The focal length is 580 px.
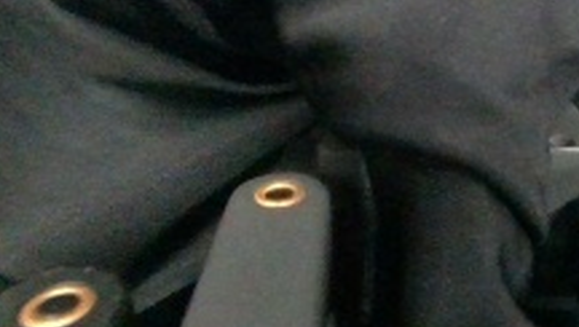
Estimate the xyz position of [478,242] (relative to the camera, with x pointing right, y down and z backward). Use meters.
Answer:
(0.024, 0.010, -0.071)

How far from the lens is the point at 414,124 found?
7.3 centimetres

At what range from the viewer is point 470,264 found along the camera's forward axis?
0.232 ft

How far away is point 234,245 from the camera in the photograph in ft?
0.224

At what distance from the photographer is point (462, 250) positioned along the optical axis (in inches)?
2.80

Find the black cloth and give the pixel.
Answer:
[457, 95]

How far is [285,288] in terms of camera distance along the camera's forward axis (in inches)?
2.42

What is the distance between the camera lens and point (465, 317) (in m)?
0.070

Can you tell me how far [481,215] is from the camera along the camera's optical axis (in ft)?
0.234

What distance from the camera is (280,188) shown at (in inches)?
3.12

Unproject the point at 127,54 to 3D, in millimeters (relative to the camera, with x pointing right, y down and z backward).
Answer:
(-27, -18, -104)
